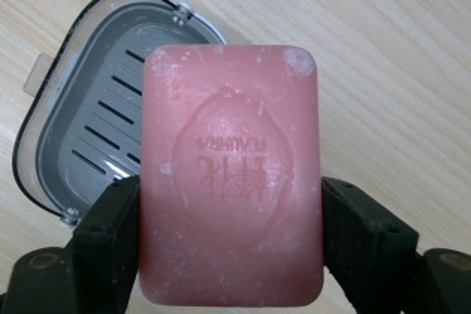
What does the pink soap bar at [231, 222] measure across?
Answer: ~5.0 centimetres
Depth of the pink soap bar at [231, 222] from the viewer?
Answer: ~8.8 centimetres
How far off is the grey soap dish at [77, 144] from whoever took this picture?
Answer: ~18.9 centimetres
